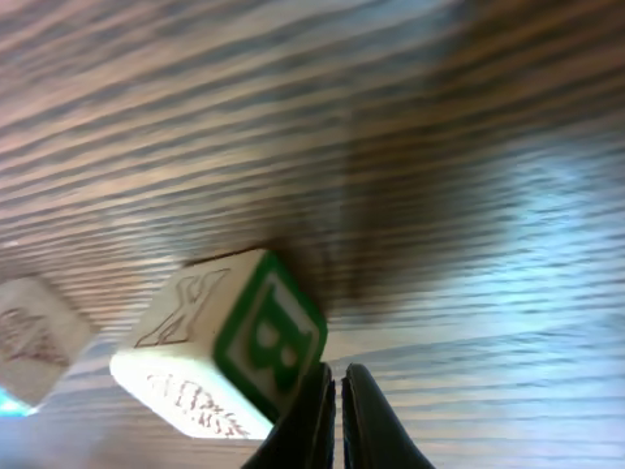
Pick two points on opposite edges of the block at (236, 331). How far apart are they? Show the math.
Real size ≈ 4.5 cm
Edge pixels: (169, 421), (283, 269)
Apparent size = sqrt((283 - 169)^2 + (421 - 269)^2) = 190 px
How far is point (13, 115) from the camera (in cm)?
8.9
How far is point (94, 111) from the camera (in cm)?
8.2
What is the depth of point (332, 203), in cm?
8.1
